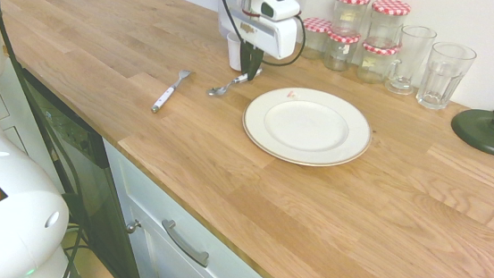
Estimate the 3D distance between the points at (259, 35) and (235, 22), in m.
0.077
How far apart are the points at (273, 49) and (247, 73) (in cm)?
11.8
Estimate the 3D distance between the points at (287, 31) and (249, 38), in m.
0.100
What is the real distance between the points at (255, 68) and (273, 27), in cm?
14.0
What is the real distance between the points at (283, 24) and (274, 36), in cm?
2.9
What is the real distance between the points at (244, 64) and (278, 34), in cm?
15.0
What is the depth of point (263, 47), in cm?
72.1
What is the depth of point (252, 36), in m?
0.736
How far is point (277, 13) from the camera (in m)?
0.645
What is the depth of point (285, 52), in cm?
69.2
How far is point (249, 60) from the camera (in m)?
0.782
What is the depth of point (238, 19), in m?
0.751
